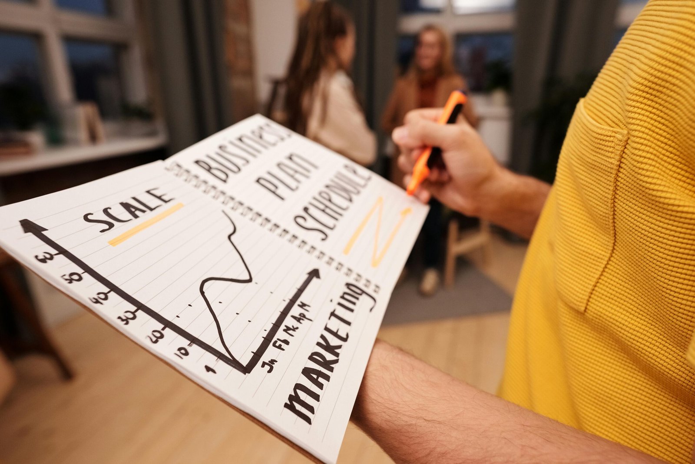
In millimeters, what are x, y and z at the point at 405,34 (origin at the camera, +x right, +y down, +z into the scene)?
(437, -1486, 2869)

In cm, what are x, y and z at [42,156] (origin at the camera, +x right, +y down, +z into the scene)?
(-118, -29, 147)

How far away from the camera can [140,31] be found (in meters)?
1.90

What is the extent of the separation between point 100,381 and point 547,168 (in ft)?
8.16

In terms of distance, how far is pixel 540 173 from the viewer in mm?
2379

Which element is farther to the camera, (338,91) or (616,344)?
(338,91)

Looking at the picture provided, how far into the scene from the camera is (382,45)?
261 centimetres

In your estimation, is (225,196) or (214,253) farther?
(225,196)

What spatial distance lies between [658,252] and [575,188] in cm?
10

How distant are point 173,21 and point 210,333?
1.89m

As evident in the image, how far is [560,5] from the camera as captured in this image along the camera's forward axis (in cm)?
235

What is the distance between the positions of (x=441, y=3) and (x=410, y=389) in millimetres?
3121

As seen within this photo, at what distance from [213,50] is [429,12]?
1656 millimetres

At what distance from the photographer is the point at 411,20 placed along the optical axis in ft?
9.25

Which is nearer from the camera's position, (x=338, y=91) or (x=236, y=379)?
(x=236, y=379)

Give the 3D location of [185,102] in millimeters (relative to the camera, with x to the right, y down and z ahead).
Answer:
(-781, -623, 1835)

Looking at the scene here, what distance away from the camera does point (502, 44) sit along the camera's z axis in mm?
2811

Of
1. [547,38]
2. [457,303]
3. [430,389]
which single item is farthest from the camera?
[547,38]

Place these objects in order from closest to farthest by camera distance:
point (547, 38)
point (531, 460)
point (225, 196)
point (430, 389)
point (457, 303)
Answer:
point (531, 460) → point (430, 389) → point (225, 196) → point (457, 303) → point (547, 38)

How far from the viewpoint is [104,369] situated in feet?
4.59

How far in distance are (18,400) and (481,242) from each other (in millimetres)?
2129

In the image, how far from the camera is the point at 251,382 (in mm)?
237

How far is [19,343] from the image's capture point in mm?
1378
